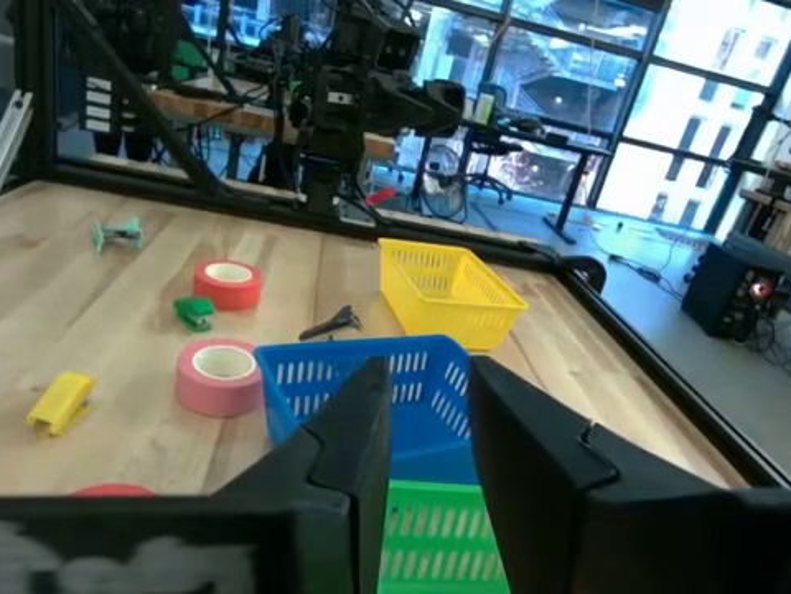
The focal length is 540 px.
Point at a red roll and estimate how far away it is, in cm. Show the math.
Position in the image: (229, 281)
Endpoints: (193, 285), (261, 285)
Span in pixels = 261 − 193 = 68 px
Actual span ≈ 6.0 cm
Distance = focal length × actual span ÷ span in pixels = 540 × 6.0 ÷ 68 = 47.6 cm
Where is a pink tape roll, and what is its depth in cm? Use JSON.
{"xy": [221, 390], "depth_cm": 35.0}
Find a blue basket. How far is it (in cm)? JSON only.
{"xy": [305, 368], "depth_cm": 35.5}
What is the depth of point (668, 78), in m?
4.158
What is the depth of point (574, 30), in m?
4.111
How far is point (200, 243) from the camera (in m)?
0.615
